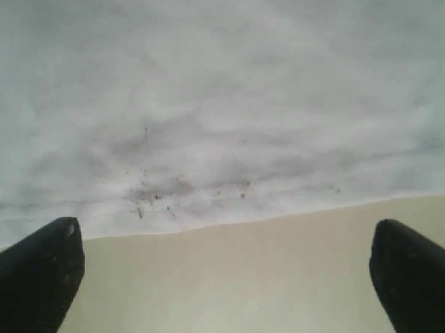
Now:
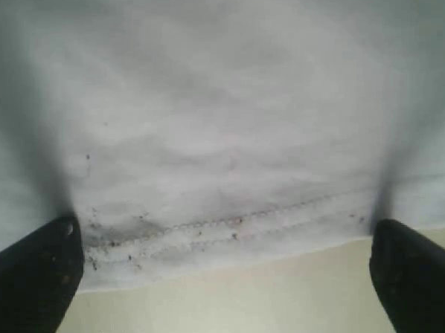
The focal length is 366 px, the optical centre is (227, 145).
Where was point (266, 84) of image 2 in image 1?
[303, 74]
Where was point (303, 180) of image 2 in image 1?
[328, 148]
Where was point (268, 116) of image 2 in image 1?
[303, 98]
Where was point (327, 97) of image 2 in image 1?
[346, 85]
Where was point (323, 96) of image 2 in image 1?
[343, 84]
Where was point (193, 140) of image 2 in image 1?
[249, 113]
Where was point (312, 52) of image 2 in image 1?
[336, 53]
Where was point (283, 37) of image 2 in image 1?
[315, 42]
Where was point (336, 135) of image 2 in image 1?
[352, 114]
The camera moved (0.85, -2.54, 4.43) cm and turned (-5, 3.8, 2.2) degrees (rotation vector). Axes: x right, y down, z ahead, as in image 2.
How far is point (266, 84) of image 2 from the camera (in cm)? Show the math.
Same point in image 1: (303, 74)
Lens distortion: small
With the camera's turn undone = (303, 74) rotated by (5, -3.8, -2.2) degrees = (276, 39)
Disparity in y = 39 - 84 = -45 px
Pixels from centre = 39 - 145 = -106 px
Depth = (focal length · move down - pixels from centre · move ahead) / disparity = (366 · (-2.54) - (-106) · 4.43) / (-45) = (-929.64 - (-469.58)) / (-45) = -460.06 / (-45) = 10.2 cm
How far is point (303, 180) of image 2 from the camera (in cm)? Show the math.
Same point in image 1: (328, 148)
Lens distortion: small
With the camera's turn undone = (328, 148) rotated by (5, -3.8, -2.2) degrees = (302, 113)
Disparity in y = 113 - 180 = -67 px
Pixels from centre = 113 - 145 = -32 px
Depth = (focal length · move down - pixels from centre · move ahead) / disparity = (366 · (-2.54) - (-32) · 4.43) / (-67) = (-929.64 - (-141.76)) / (-67) = -787.88 / (-67) = 11.8 cm
